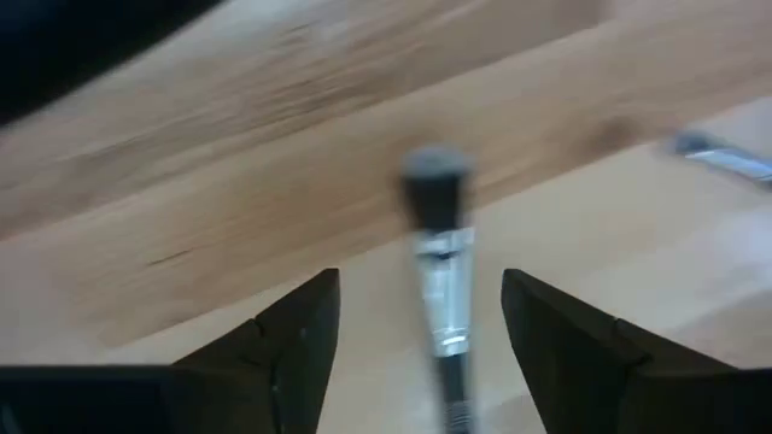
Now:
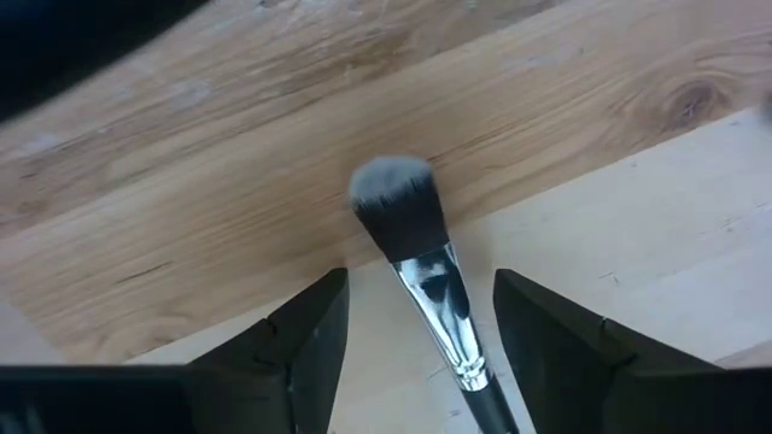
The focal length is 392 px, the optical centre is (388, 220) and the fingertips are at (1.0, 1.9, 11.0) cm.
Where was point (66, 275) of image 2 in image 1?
[98, 260]
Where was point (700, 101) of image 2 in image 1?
[617, 133]
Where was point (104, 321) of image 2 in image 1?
[127, 300]
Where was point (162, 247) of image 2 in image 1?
[182, 238]
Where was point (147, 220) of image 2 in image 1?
[173, 213]
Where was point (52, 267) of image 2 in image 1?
[87, 252]
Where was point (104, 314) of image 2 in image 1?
[127, 294]
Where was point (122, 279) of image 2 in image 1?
[145, 264]
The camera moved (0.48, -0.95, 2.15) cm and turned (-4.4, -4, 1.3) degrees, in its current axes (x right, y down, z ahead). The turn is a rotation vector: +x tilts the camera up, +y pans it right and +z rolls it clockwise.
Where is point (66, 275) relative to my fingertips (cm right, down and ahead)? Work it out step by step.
Same point in image 1: (98, 260)
Lens distortion: small
With the camera's turn undone = (98, 260) rotated by (4.4, 4, -1.3) degrees = (140, 235)
Shift in x = 140 - 66 = 74 px
Pixels from centre = 140 - 388 = -248 px
Depth = (focal length × move right - pixels from centre × move ahead) / shift = (392 × 0.48 - (-248) × 2.15) / 74 = (188.16 - (-533.2)) / 74 = 721.36 / 74 = 9.7 cm
Right of the camera = (x - centre x) × depth / focal length = (66 - 388) × 9.7 / 392 = -8.0 cm
Down from the camera = (y - centre y) × depth / focal length = (275 - 220) × 9.7 / 392 = 1.4 cm
From the fingertips = (right, down, depth) - fingertips = (-8.0, 1.4, 9.7) - (1.0, 1.9, 11.0) = (-9.0, -0.5, -1.3) cm
If I closed now, would that point be between the fingertips? no
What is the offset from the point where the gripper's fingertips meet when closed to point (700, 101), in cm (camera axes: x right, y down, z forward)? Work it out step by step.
Same point in image 1: (617, 133)
Lens distortion: small
With the camera's turn undone = (617, 133) rotated by (4.4, 4, -1.3) degrees = (658, 90)
Shift in x = 658 - 700 = -42 px
Pixels from centre = 658 - 388 = 270 px
Depth = (focal length × move right - pixels from centre × move ahead) / shift = (392 × 0.48 - 270 × 2.15) / (-42) = (188.16 - 580.5) / (-42) = -392.34 / (-42) = 9.3 cm
Right of the camera = (x - centre x) × depth / focal length = (700 - 388) × 9.3 / 392 = 7.4 cm
Down from the camera = (y - centre y) × depth / focal length = (101 - 220) × 9.3 / 392 = -2.8 cm
From the fingertips = (right, down, depth) - fingertips = (7.4, -2.8, 9.3) - (1.0, 1.9, 11.0) = (6.4, -4.7, -1.7) cm
If I closed now, would that point be between the fingertips? no
